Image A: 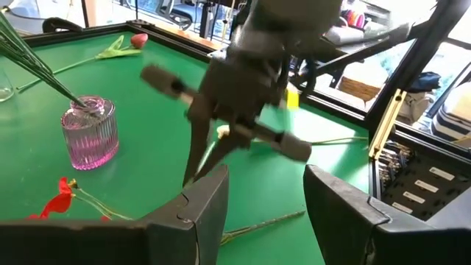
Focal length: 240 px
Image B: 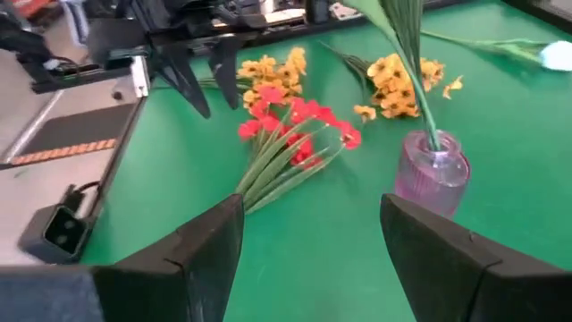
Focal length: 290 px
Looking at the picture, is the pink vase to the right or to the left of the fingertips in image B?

right

